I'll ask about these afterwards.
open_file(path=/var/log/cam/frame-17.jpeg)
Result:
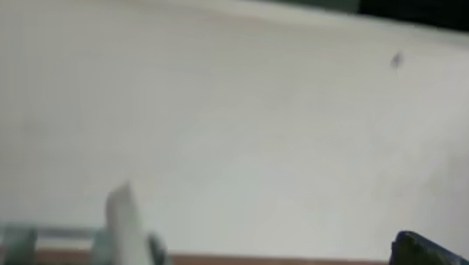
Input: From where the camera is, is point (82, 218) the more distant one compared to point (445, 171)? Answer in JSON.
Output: {"value": false}
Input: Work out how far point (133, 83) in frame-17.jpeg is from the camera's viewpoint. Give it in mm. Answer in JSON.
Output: {"value_mm": 610}
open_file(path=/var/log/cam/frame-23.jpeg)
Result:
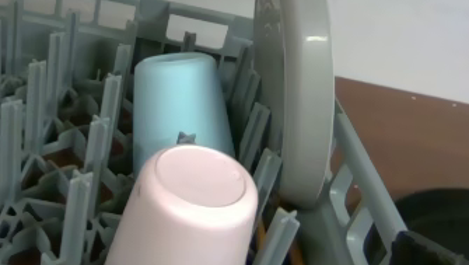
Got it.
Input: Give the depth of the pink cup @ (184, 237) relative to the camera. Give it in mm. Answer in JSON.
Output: {"value_mm": 206}
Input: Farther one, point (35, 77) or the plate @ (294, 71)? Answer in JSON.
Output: {"value": "point (35, 77)"}
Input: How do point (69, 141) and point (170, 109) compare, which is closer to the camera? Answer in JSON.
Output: {"value": "point (170, 109)"}
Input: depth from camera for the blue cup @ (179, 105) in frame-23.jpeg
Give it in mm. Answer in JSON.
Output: {"value_mm": 292}
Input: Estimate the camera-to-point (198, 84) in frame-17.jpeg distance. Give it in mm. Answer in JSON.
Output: {"value_mm": 639}
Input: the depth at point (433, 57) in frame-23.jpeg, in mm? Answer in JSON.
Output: {"value_mm": 665}
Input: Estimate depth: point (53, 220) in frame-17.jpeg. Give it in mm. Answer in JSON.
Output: {"value_mm": 626}
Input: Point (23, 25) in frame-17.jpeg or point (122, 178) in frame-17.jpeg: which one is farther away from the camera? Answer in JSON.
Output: {"value": "point (122, 178) in frame-17.jpeg"}
